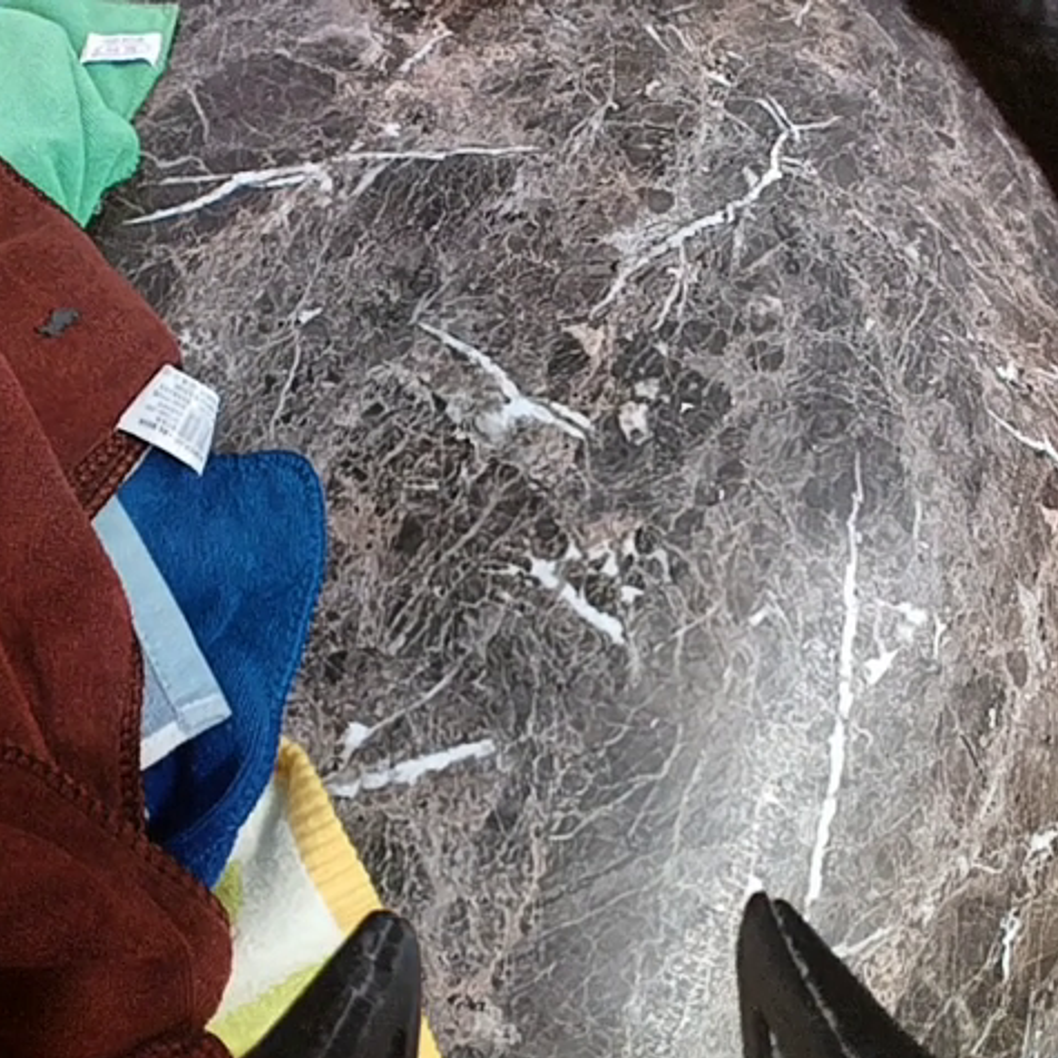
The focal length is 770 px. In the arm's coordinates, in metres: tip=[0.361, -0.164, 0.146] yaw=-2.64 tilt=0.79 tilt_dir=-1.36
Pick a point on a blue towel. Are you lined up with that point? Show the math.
Blue towel: at (232, 535)
Where the gripper would land, going straight down: (455, 857)
Error right in the picture ≈ -0.070 m
Error up in the picture ≈ 0.092 m
Picture right, in the arm's axes = (cos(yaw), sin(yaw)) = (cos(-2.64), sin(-2.64)) = (-0.877, -0.481)
Picture up, in the arm's axes = (-sin(yaw), cos(yaw)) = (0.481, -0.877)
Move = error right * picture right + error up * picture up = -0.070 * (-0.877, -0.481) + 0.092 * (0.481, -0.877) = (0.106, -0.047) m
Goal = tip + move = (0.361, -0.164) + (0.106, -0.047) = (0.467, -0.211) m
Distance to move = sqrt(0.106^2 + (-0.047)^2) = 0.116 m
Lined up (within 0.02 m)? 0.116 >= 0.02, so no
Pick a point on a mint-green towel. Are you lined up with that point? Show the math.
Mint-green towel: at (5, 83)
Where the gripper would land, going straight down: (455, 857)
Error right in the picture ≈ -0.206 m
Error up in the picture ≈ 0.265 m
Picture right, in the arm's axes = (cos(yaw), sin(yaw)) = (cos(-2.64), sin(-2.64)) = (-0.877, -0.481)
Picture up, in the arm's axes = (-sin(yaw), cos(yaw)) = (0.481, -0.877)
Move = error right * picture right + error up * picture up = -0.206 * (-0.877, -0.481) + 0.265 * (0.481, -0.877) = (0.308, -0.133) m
Goal = tip + move = (0.361, -0.164) + (0.308, -0.133) = (0.669, -0.297) m
Distance to move = sqrt(0.308^2 + (-0.133)^2) = 0.335 m
Lined up (within 0.02 m)? 0.335 >= 0.02, so no
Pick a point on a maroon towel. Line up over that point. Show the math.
Maroon towel: at (38, 936)
Where the gripper would land, going straight down: (455, 857)
Error right in the picture ≈ -0.098 m
Error up in the picture ≈ -0.017 m
Picture right, in the arm's axes = (cos(yaw), sin(yaw)) = (cos(-2.64), sin(-2.64)) = (-0.877, -0.481)
Picture up, in the arm's axes = (-sin(yaw), cos(yaw)) = (0.481, -0.877)
Move = error right * picture right + error up * picture up = -0.098 * (-0.877, -0.481) + (-0.017) * (0.481, -0.877) = (0.078, 0.062) m
Goal = tip + move = (0.361, -0.164) + (0.078, 0.062) = (0.439, -0.102) m
Distance to move = sqrt(0.078^2 + 0.062^2) = 0.100 m
Lined up before moving (within 0.02 m)? 0.100 >= 0.02, so no
